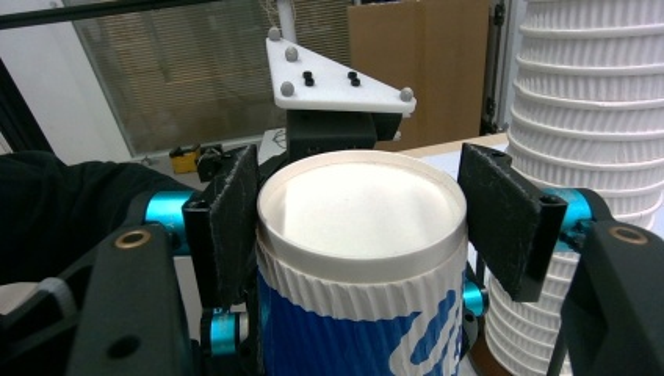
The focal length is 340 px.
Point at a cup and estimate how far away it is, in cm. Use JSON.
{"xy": [356, 235], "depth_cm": 8.2}
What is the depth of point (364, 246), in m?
0.078
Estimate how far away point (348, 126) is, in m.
0.156
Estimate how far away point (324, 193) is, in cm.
9.7
